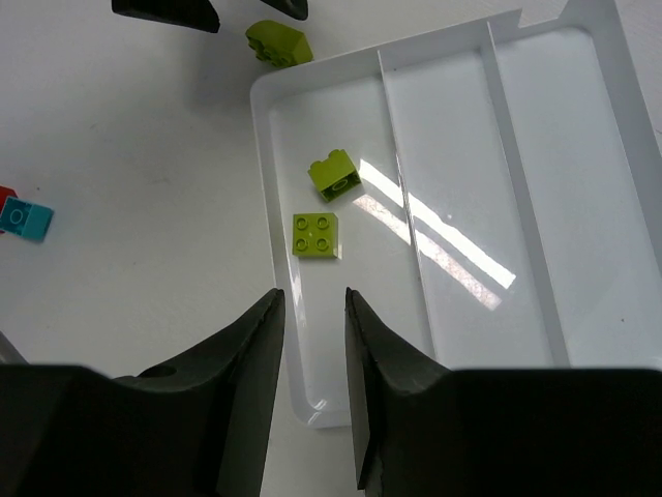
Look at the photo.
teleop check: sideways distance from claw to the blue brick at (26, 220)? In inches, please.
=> 10.8 inches left
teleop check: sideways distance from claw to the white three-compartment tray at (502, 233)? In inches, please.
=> 5.1 inches right
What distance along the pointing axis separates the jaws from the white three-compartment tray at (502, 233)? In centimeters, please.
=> 11.8 centimeters
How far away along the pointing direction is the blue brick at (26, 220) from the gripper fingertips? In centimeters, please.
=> 17.3 centimeters
